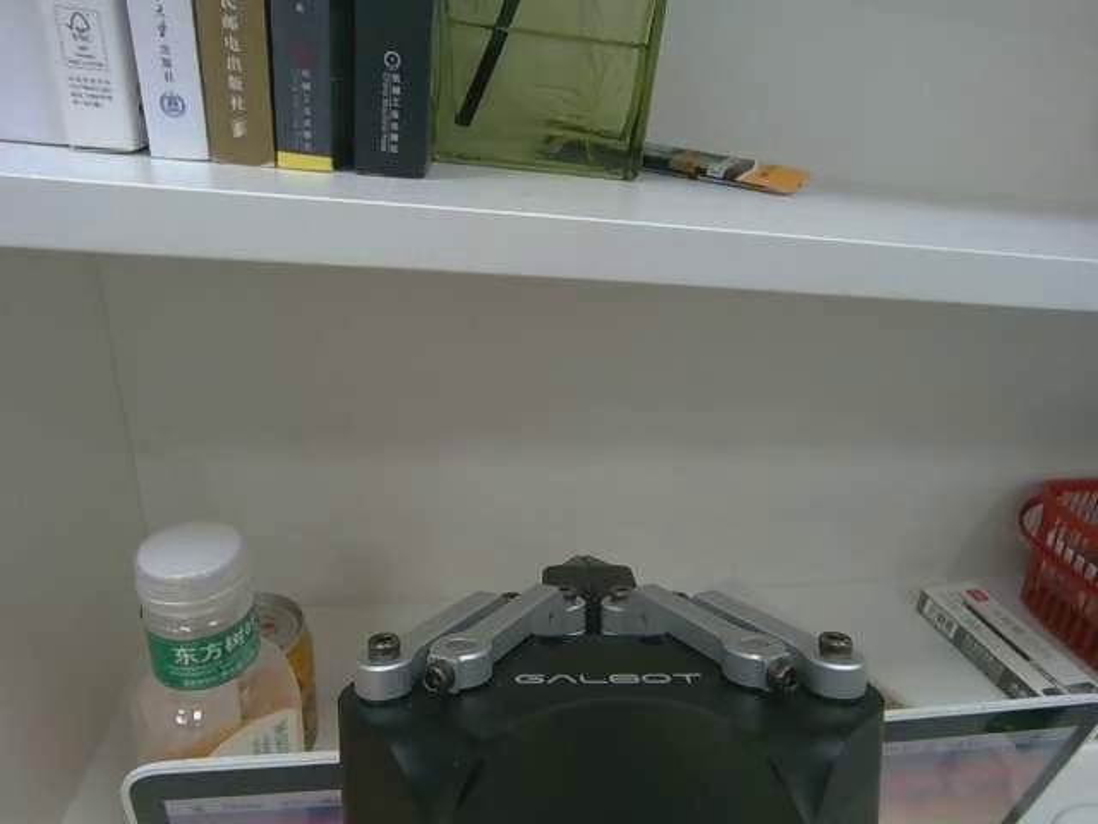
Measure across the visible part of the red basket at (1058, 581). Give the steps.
Real size: about 12.6 cm
Endpoints: (1058, 481), (1058, 636)
Size in pixels = 636 - 481 = 155 px
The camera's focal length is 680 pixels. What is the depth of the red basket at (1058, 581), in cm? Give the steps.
Distance from the camera = focal length * real size / size in pixels = 680 * 12.6 / 155 = 55.3 cm
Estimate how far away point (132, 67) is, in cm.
22.1
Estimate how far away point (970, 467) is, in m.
0.550
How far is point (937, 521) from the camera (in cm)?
56.9
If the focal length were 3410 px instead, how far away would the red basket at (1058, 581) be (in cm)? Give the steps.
Distance from the camera = focal length * real size / size in pixels = 3410 * 12.6 / 155 = 277.2 cm
